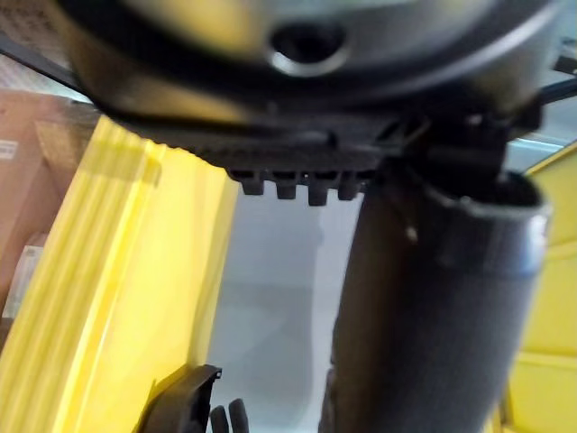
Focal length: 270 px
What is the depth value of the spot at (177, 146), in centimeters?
6.2 cm
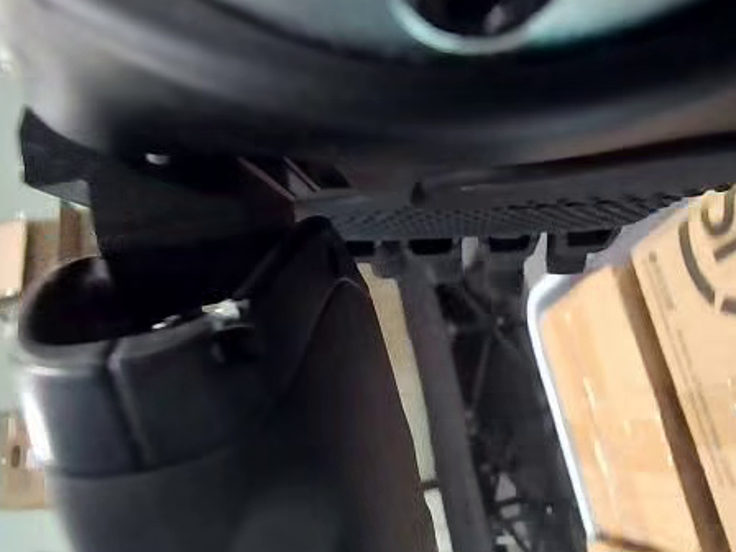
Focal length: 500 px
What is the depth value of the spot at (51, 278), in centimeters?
7.2 cm
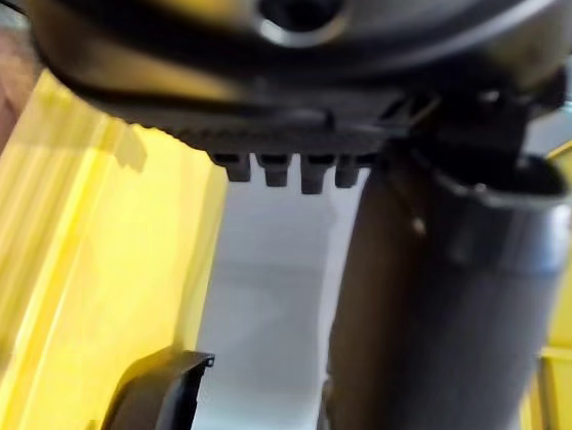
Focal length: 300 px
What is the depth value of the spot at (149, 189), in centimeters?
23.5 cm
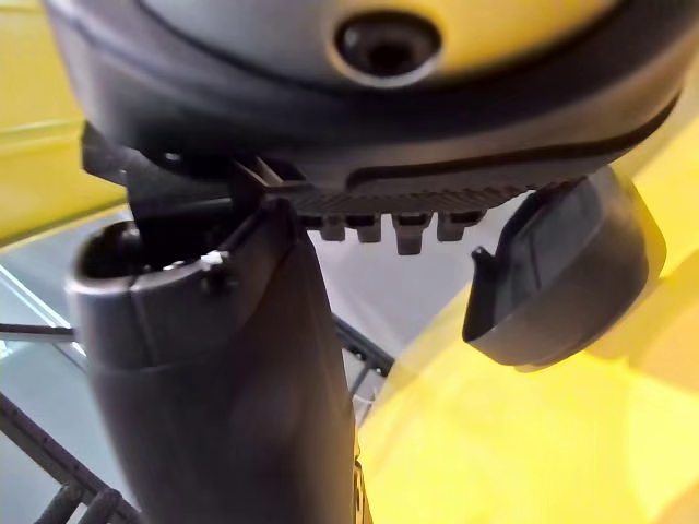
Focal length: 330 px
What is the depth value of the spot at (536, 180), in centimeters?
6.5 cm
